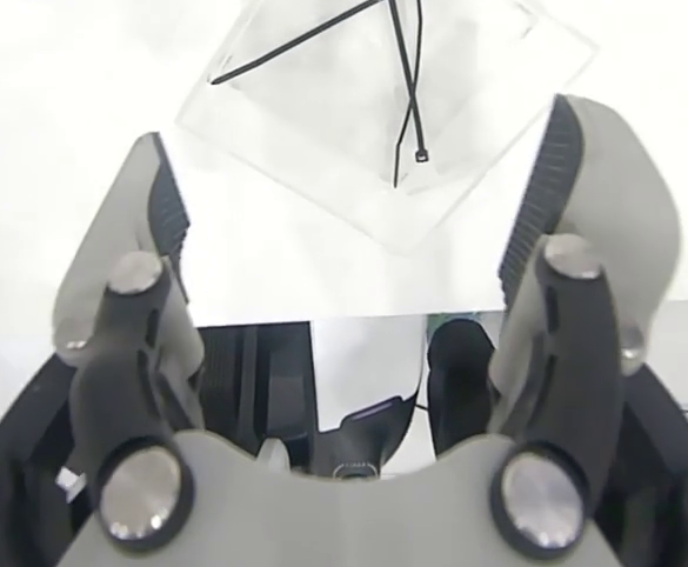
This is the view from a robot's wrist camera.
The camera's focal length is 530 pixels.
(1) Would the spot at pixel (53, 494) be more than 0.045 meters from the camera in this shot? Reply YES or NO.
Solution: YES
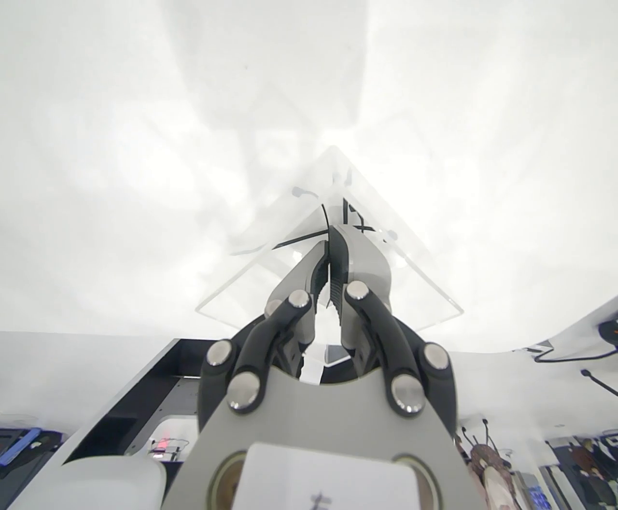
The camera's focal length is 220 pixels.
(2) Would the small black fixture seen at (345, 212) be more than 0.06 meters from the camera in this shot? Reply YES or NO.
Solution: YES
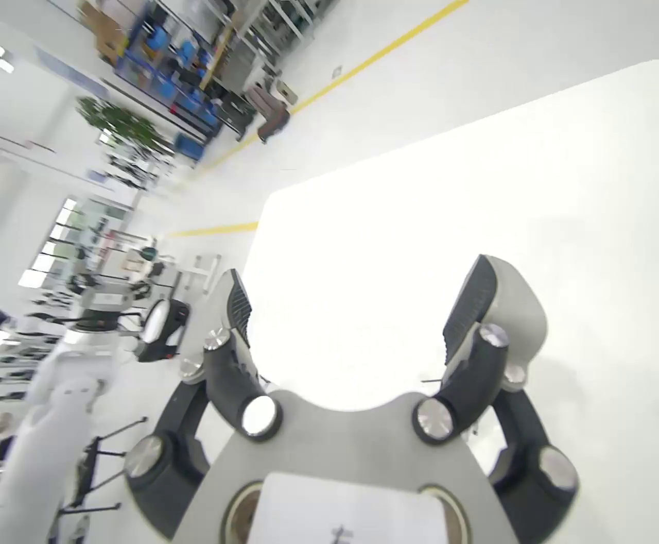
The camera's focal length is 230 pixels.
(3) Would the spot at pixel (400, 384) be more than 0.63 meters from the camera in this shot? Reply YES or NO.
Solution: NO
